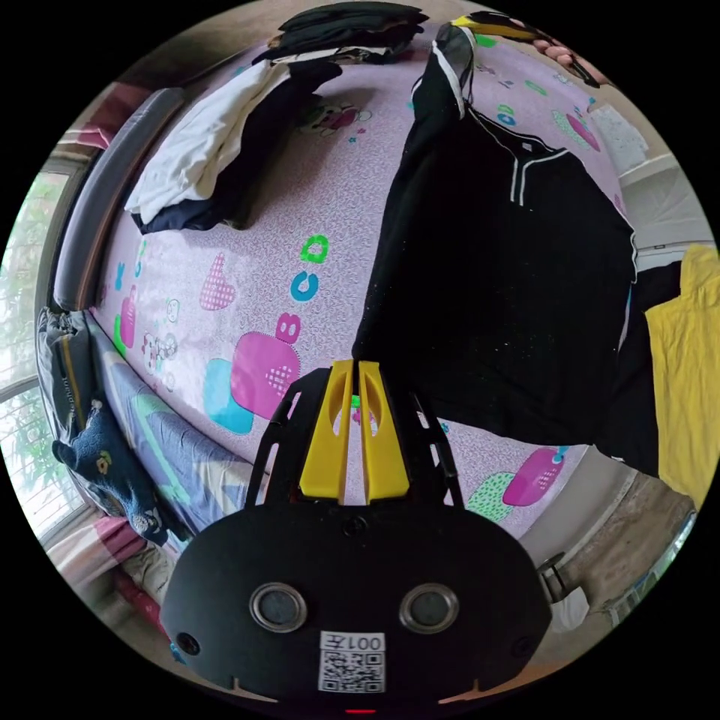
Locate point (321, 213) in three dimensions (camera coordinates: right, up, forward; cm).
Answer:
(-6.8, 24.2, 27.9)

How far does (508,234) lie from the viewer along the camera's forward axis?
24.9 centimetres

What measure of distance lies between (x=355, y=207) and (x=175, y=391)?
0.546 meters

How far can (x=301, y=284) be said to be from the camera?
0.306 m

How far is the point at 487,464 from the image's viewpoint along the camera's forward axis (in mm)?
321

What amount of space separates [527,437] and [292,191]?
0.598 metres

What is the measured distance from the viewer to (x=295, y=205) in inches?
11.00

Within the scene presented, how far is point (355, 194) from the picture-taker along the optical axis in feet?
0.875

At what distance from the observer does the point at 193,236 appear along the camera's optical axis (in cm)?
30.5

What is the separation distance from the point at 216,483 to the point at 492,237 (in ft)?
2.277

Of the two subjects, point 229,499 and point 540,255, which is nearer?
point 540,255

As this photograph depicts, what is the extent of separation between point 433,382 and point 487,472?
21.4cm

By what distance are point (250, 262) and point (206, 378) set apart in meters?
0.247

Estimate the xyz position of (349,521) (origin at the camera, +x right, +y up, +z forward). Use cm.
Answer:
(-0.4, -4.3, 4.9)

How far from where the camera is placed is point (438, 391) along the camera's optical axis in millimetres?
308

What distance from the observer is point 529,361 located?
0.283 m

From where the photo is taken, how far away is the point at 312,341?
32.1 cm

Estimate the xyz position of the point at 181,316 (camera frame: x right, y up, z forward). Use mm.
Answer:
(-392, 107, 342)

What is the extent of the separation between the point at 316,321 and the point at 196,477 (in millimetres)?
456
